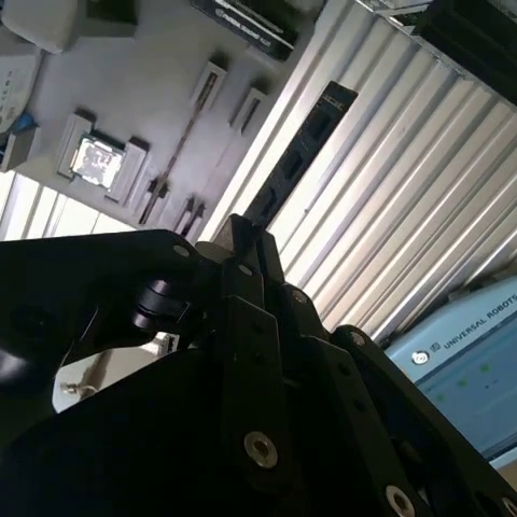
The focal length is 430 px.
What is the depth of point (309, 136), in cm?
13.8
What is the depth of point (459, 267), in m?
0.407
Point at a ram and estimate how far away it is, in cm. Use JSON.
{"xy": [304, 145], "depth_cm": 13.9}
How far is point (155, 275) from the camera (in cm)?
10.1
